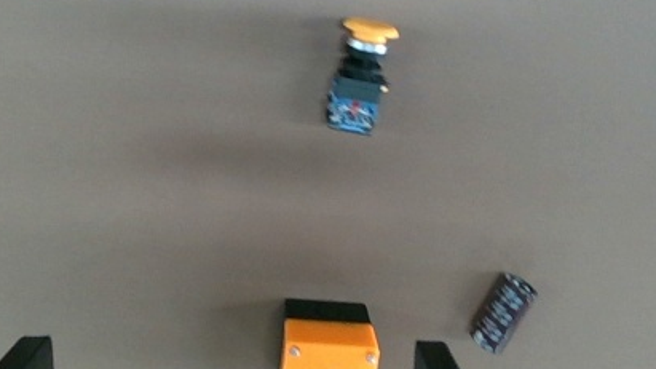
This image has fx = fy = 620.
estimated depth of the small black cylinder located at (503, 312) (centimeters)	50.9
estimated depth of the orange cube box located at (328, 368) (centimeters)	47.5
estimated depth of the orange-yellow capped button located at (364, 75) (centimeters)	44.4
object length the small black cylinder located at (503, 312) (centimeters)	6.8
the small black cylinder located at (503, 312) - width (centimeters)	3.4
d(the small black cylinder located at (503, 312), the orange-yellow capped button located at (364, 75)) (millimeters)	235
